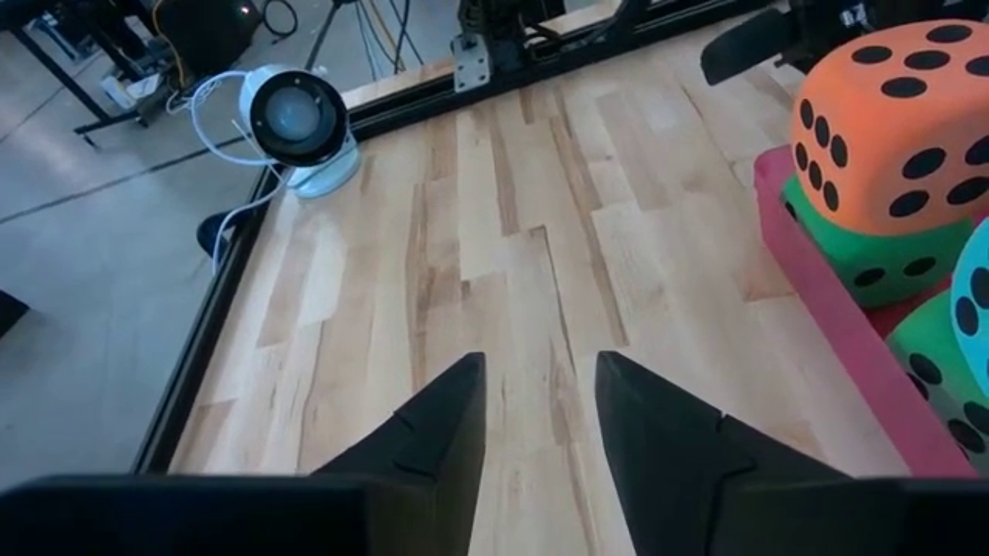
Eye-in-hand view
If the hand keeps moving straight where it points, how far until the fingertips are level with the green die at pixel (935, 359), in inches?

3.9 inches

How far should you strafe to line up with the green die at pixel (935, 359), in inches?

Right by 7.2 inches

